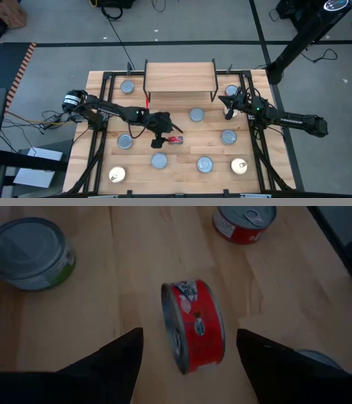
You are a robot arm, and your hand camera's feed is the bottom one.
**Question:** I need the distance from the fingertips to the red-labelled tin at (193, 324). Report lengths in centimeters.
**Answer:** 2.0 cm

